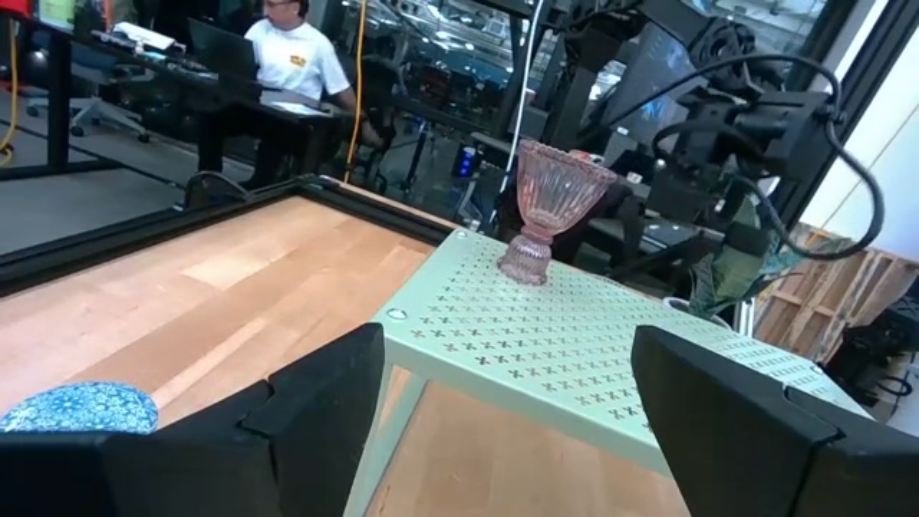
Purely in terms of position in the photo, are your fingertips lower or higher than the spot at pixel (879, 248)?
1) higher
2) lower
2) lower
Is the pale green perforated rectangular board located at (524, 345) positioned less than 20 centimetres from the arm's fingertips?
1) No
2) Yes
2) Yes
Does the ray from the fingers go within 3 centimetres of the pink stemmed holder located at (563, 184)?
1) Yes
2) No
2) No
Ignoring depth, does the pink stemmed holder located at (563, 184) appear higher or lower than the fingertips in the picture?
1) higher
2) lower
1) higher
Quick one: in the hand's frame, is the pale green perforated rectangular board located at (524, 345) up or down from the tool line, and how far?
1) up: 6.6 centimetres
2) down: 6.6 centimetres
2) down: 6.6 centimetres
